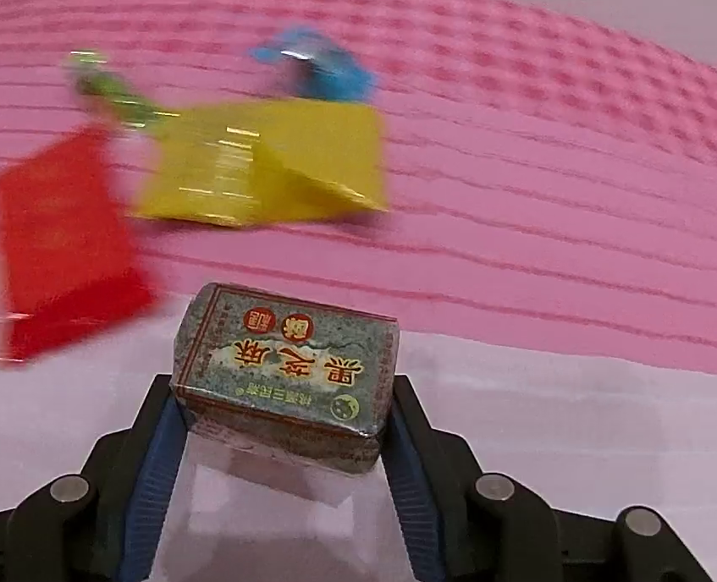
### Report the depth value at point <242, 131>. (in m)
0.192 metres

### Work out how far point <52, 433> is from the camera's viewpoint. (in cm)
14.2 centimetres

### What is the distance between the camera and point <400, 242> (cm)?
19.8 centimetres

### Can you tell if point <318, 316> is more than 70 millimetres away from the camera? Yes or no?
yes

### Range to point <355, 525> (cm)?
14.0 centimetres

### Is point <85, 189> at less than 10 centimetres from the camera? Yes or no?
no

